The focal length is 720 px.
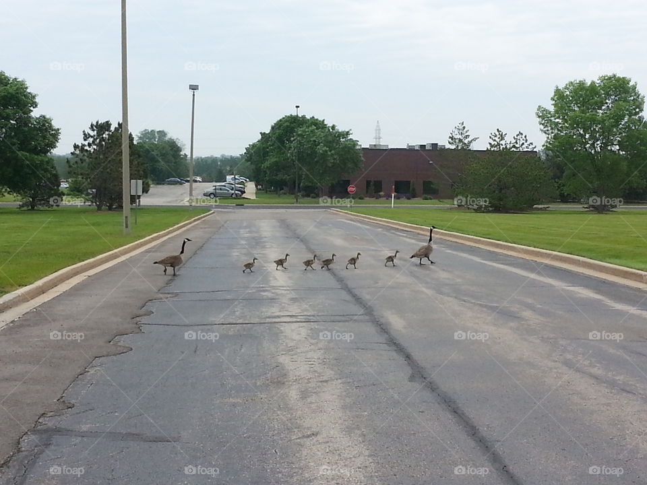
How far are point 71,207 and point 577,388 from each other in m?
58.0

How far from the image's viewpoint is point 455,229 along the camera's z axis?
33.7 meters

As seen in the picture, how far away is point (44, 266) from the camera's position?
1656 centimetres

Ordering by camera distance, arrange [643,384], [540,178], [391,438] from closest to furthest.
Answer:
[391,438]
[643,384]
[540,178]

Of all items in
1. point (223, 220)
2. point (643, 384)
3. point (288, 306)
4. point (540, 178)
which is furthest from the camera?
point (540, 178)

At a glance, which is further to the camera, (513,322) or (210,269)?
(210,269)

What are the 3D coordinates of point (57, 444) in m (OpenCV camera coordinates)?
(-2.07, 1.57, 5.59)

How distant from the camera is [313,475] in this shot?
496 centimetres

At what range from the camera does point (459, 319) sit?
10922 mm

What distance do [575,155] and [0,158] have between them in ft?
165

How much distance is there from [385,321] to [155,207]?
5948 cm

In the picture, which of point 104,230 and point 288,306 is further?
point 104,230

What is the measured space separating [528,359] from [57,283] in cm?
1012

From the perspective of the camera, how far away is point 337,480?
4867 mm

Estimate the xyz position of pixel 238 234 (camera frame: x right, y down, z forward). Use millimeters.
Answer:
(-3796, -345, 31906)

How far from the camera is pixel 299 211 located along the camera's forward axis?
201 ft

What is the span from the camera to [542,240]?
1030 inches

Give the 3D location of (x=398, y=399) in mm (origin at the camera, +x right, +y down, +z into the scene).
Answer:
(708, 1483, 6754)

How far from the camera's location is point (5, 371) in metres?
7.73

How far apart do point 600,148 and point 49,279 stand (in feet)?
209

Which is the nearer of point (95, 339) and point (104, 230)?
point (95, 339)

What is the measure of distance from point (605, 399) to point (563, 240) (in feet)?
66.2

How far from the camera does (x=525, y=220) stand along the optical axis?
43.9m
